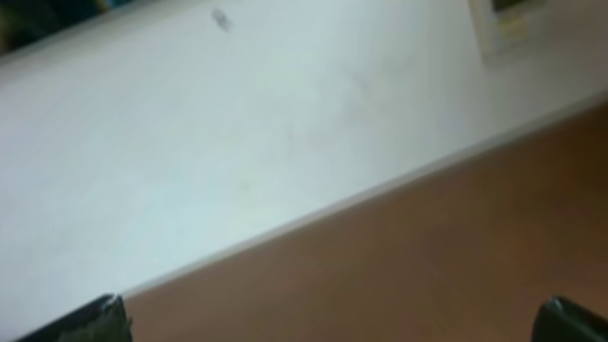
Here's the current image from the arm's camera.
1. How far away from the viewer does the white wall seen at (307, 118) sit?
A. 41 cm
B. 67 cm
B
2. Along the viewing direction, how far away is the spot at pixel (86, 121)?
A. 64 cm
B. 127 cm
A
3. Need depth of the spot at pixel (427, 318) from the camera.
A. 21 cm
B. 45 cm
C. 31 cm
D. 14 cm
B
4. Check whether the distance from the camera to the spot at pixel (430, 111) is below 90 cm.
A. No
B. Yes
B
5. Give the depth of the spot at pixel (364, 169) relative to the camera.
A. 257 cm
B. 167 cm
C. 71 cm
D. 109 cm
C
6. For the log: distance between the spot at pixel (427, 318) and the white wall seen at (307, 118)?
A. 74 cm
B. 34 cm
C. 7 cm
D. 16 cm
B
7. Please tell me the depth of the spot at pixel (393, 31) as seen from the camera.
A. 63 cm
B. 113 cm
A
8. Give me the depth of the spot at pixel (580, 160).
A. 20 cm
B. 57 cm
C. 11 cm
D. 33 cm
B
